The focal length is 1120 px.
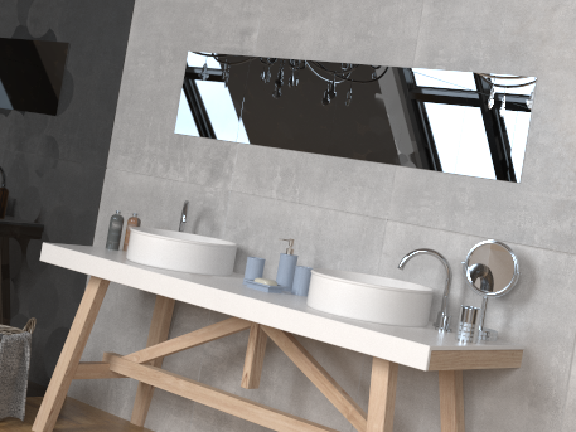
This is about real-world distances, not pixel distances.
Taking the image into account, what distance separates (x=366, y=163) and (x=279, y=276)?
1.82ft

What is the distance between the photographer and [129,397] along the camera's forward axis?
516 cm

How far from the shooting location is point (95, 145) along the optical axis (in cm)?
537

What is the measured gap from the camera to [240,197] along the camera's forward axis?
480cm

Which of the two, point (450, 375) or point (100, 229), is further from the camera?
point (100, 229)

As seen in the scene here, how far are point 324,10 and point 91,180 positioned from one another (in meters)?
1.51

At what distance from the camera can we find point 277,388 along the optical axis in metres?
4.56

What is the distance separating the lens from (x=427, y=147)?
4147 mm

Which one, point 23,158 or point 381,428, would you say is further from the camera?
point 23,158

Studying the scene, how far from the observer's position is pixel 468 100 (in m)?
4.04

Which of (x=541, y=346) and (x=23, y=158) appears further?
(x=23, y=158)

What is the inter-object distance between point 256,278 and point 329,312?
52 centimetres

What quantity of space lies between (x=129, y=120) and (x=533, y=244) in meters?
2.28

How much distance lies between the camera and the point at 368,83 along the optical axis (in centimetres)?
437

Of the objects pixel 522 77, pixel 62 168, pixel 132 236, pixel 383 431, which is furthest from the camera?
pixel 62 168

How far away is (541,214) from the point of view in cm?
380

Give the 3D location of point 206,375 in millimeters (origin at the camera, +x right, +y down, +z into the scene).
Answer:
(-345, 680, 4842)

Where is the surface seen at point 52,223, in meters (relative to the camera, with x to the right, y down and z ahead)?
(-1.08, 0.03, 5.26)

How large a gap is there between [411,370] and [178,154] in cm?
160

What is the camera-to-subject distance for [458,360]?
3522 millimetres

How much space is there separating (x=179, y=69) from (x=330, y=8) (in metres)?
0.91

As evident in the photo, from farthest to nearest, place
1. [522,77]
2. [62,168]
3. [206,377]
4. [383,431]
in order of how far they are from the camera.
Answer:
[62,168]
[206,377]
[522,77]
[383,431]

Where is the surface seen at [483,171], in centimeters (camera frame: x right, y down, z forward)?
(70, -16, 397)
